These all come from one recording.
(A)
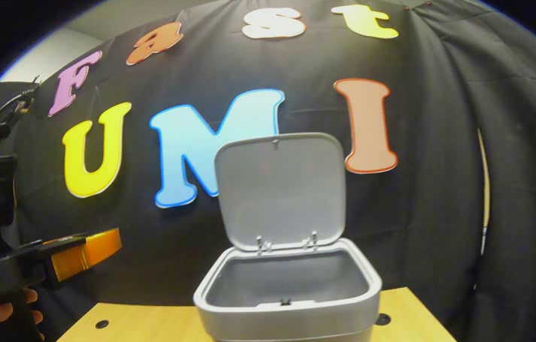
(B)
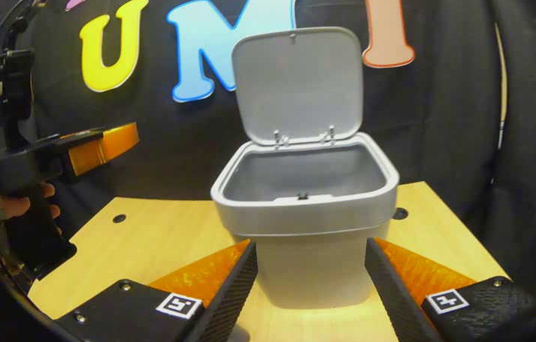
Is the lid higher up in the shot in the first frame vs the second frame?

no

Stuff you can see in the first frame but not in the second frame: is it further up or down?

up

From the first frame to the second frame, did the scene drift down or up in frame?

up

